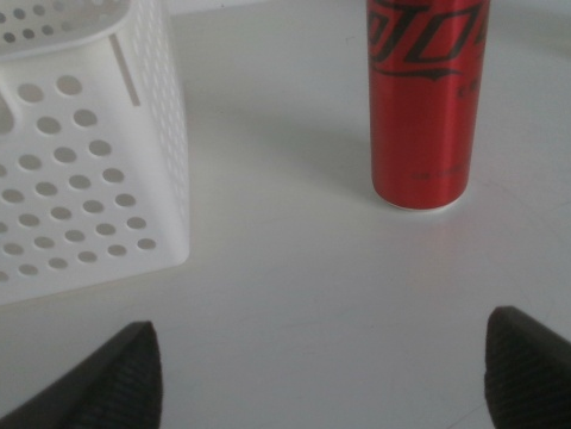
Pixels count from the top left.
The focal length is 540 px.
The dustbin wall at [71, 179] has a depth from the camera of 27 cm.
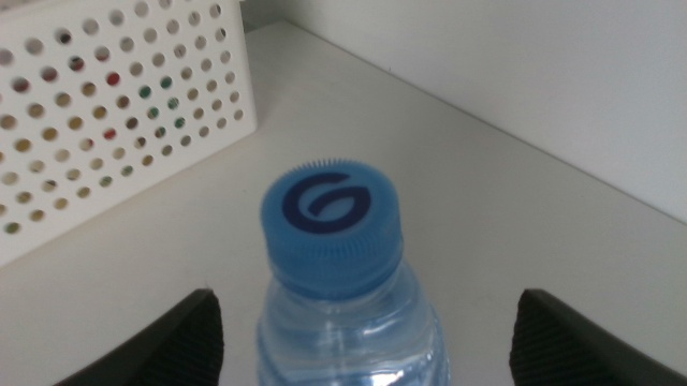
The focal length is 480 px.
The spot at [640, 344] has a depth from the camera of 26 cm.
